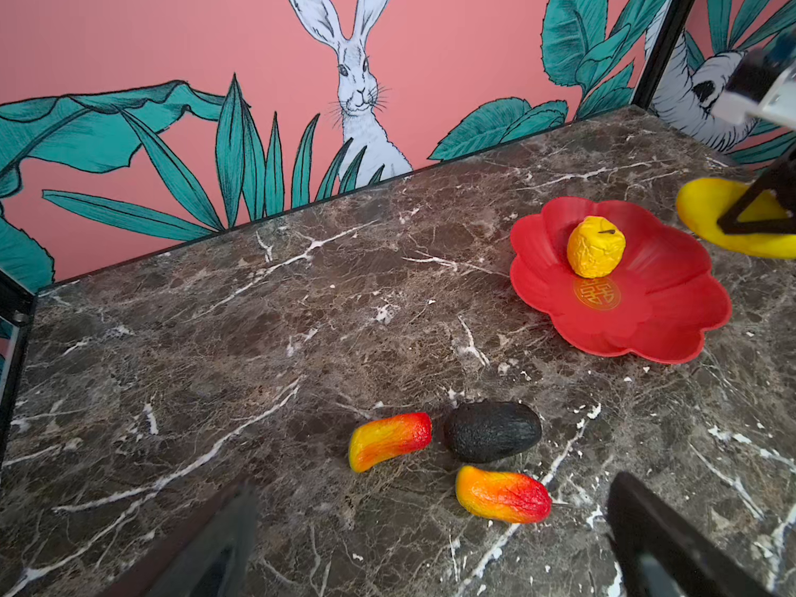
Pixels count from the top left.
**What's the end-to-end length of the orange-red fruit located at x=393, y=437 (mm)? A rough figure will do.**
79

**Exceeds 30 millimeters in width: the bumpy yellow fruit located at x=597, y=239? (Y/N)**
Y.

